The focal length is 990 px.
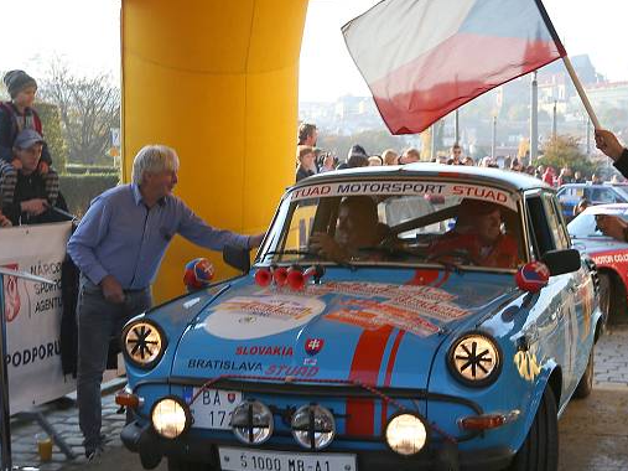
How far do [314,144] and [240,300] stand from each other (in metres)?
7.75

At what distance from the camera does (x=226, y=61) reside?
836cm

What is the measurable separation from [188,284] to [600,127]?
2.43m

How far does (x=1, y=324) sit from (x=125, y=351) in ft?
4.00

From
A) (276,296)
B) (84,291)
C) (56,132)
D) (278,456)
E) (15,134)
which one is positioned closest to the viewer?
(278,456)

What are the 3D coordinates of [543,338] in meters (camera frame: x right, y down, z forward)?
(1.14, 0.51, 4.86)

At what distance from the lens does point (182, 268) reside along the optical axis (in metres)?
8.53

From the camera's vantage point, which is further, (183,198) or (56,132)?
(56,132)

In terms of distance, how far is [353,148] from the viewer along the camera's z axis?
12.1 m

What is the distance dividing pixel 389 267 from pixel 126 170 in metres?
3.56

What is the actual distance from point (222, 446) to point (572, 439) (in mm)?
2718

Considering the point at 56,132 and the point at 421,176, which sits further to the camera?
the point at 56,132

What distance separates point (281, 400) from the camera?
431cm

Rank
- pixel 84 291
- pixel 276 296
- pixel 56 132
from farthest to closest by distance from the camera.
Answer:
pixel 56 132
pixel 84 291
pixel 276 296

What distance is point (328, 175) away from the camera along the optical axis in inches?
243

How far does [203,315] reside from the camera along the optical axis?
4.98 metres

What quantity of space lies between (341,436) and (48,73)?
131 feet

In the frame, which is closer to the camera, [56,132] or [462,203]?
[462,203]

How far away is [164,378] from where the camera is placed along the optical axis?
457 cm

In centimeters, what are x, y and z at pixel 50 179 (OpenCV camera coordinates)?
(-201, -43, 773)

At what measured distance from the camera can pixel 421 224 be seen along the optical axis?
600 cm

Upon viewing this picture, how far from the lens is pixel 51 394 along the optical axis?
691 cm

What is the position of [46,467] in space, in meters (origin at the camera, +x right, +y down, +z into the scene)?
(-1.67, 1.45, 6.32)
